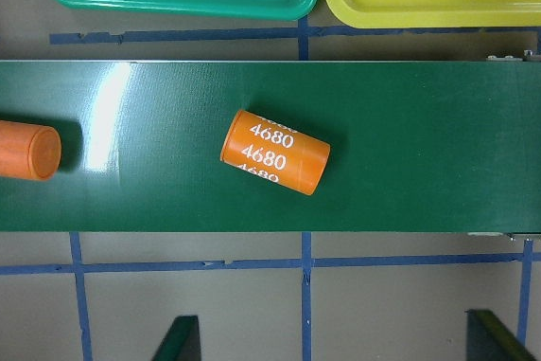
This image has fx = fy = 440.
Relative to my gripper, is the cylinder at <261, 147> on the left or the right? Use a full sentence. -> The cylinder at <261, 147> is positioned to the gripper's left.
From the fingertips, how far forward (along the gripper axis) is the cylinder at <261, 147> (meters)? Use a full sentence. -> In the gripper's forward direction, the gap from the tips to the cylinder at <261, 147> measures 0.196 m.
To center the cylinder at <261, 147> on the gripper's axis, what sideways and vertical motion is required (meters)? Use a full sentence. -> The in-plane displacement from the gripper axis to the cylinder at <261, 147> amounts to 0.042 m to the left and 0.050 m up.
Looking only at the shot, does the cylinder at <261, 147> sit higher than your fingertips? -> Yes.
